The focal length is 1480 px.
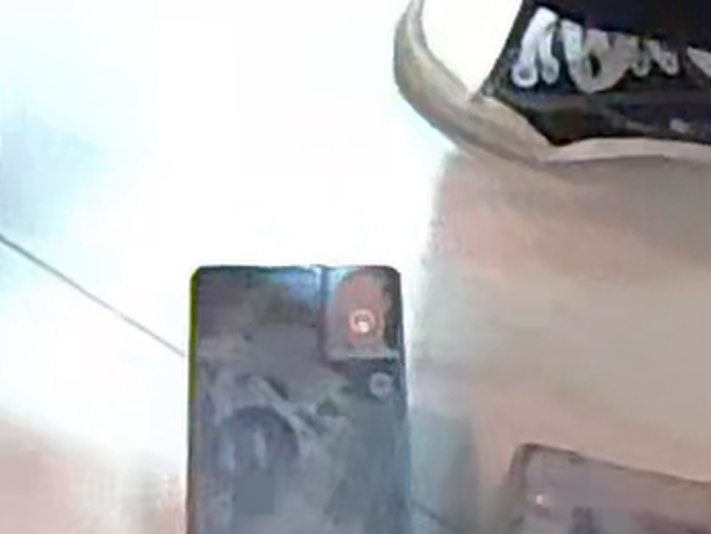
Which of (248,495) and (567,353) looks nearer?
(248,495)

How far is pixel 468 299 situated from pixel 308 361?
0.688 feet

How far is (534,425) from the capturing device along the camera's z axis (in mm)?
676

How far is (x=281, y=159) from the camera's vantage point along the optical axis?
0.72 meters

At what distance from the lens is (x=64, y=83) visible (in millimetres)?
702

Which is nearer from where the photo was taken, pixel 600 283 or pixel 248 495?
pixel 248 495

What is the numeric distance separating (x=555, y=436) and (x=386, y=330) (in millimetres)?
191

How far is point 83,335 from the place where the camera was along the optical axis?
0.69 meters

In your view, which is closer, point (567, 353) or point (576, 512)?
point (576, 512)

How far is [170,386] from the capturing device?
68.0 centimetres

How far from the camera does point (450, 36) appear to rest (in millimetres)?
711

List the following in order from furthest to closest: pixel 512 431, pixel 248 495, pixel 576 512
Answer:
pixel 512 431 → pixel 576 512 → pixel 248 495

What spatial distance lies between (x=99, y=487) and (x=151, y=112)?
183 mm

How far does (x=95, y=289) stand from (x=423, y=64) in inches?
7.49

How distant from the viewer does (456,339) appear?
69.1cm

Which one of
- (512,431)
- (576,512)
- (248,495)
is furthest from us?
(512,431)

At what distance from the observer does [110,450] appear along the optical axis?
0.67 metres

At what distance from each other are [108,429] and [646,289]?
0.864 ft

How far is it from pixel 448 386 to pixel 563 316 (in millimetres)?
69

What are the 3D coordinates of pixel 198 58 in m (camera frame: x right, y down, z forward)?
(-0.076, -0.100, 0.714)

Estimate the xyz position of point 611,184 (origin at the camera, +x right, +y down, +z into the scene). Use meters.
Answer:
(0.124, -0.040, 0.727)

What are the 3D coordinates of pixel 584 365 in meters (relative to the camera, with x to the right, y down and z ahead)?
(0.107, 0.046, 0.695)

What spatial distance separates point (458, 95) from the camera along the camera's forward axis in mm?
712
